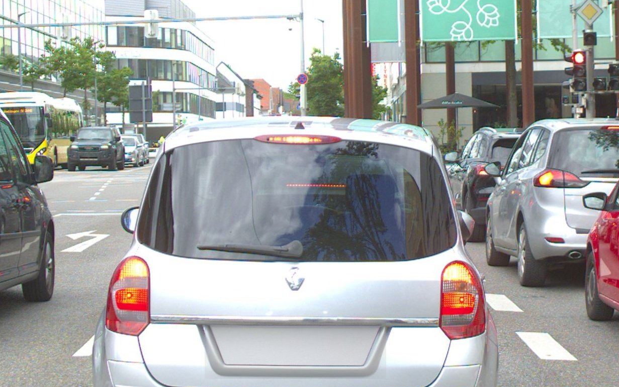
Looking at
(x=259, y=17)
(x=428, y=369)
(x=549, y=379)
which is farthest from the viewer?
(x=259, y=17)

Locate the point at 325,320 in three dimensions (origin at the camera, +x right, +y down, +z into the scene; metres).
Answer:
(0.06, 0.49, 6.76)

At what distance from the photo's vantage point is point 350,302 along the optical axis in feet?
22.1

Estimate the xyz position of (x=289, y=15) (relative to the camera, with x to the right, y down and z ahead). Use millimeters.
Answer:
(-771, -6696, 65156)

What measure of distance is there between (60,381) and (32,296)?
4.42 metres

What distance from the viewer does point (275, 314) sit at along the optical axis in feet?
22.0

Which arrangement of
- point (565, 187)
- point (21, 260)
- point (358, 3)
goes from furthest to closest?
point (358, 3) > point (565, 187) > point (21, 260)

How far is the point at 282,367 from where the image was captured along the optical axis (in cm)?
679

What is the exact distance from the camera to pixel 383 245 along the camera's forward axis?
6.88 metres

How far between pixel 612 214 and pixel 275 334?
23.5 feet

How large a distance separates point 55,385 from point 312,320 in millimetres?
3699

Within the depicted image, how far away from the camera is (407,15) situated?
6463 centimetres

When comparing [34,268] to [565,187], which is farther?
[565,187]

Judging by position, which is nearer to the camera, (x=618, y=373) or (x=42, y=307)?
(x=618, y=373)

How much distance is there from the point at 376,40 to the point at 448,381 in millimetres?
58456

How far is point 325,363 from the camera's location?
6709mm

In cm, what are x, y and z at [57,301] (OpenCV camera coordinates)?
(-216, 92, 1484)

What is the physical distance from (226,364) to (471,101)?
6842 centimetres

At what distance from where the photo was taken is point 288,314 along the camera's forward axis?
6714 mm

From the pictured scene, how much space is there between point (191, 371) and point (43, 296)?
26.9 feet

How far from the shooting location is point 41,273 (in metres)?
14.4

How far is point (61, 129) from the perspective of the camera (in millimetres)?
71411

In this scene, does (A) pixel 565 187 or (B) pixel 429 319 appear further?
(A) pixel 565 187
